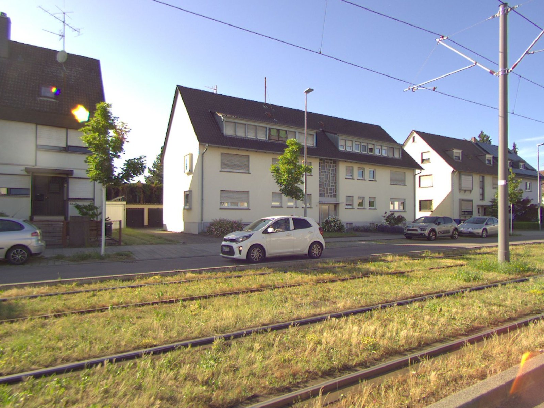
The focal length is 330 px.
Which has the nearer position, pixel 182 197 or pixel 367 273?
pixel 367 273

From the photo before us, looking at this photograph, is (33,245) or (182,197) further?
(182,197)

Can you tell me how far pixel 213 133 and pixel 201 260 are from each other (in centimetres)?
1480

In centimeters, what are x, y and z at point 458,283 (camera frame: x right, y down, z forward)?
(392, 160, 724)

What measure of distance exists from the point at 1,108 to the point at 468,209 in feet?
147

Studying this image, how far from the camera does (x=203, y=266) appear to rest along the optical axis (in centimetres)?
943

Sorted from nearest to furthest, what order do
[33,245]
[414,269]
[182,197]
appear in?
1. [414,269]
2. [33,245]
3. [182,197]

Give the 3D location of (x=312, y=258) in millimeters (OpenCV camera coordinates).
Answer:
(1232, 1601, 10281)

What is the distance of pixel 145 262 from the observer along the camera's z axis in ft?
34.8

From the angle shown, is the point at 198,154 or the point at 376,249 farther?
the point at 198,154

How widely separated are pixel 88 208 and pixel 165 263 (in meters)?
11.2

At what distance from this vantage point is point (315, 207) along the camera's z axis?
94.7 ft

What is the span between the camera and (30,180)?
1736 cm

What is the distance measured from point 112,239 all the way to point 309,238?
34.2 ft

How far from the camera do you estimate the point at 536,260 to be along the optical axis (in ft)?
34.8

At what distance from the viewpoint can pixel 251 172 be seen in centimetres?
2552

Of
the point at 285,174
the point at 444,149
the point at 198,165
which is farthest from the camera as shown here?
the point at 444,149

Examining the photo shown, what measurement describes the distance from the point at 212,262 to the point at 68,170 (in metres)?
12.5

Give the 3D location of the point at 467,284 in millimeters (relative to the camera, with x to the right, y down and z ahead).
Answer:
(4108, 1626, 7260)

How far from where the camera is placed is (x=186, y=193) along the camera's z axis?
82.8 feet

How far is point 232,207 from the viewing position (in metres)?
24.7

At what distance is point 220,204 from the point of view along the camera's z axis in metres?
24.3

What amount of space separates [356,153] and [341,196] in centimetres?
431
